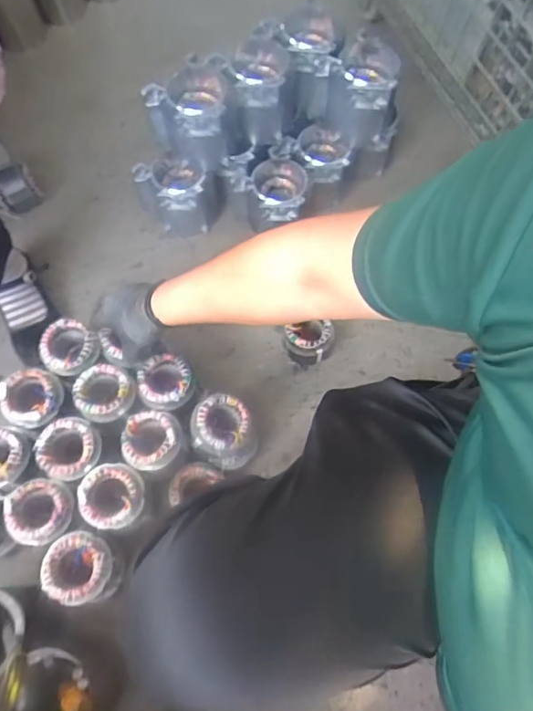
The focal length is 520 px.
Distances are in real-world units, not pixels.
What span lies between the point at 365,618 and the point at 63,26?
128.7 centimetres

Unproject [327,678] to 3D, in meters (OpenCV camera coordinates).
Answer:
(0.042, 0.226, 0.362)

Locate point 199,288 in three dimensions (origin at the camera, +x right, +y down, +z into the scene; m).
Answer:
(-0.072, -0.071, 0.561)

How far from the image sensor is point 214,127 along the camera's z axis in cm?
80.7

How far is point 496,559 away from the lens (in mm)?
328

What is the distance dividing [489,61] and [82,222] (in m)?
0.742

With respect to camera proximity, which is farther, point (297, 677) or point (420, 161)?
point (420, 161)

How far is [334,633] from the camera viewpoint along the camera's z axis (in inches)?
14.48

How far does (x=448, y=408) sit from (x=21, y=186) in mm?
845

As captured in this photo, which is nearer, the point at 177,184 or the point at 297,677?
the point at 297,677

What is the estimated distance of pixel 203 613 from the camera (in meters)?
0.339

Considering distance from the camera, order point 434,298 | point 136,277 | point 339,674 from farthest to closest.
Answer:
point 136,277, point 339,674, point 434,298

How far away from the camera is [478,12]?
0.821 m

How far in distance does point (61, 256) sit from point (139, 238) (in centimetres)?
14.5

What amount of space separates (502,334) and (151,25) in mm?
1412

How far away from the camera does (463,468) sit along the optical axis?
1.243 ft

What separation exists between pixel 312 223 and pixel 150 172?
0.529m

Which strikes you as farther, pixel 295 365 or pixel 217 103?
pixel 295 365

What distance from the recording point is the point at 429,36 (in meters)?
0.907

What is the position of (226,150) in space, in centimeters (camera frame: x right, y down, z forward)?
(-6.6, -34.1, 87.1)

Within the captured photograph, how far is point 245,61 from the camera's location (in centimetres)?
84.4

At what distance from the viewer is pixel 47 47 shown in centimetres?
112.6

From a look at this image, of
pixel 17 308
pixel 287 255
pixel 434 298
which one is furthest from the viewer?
pixel 17 308
